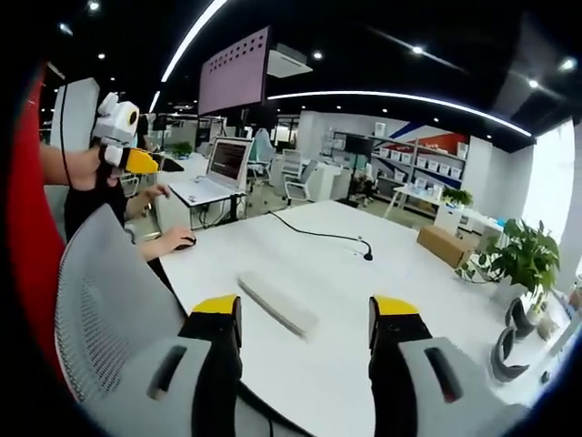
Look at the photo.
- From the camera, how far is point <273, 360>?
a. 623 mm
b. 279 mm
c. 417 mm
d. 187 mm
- b
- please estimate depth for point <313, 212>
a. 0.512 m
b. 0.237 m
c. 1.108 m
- c
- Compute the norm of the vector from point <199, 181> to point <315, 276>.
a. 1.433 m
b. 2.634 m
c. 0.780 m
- c
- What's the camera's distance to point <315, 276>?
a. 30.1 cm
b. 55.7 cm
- b
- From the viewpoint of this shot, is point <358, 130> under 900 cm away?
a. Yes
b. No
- a
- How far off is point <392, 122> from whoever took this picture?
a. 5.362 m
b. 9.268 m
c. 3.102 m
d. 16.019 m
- a
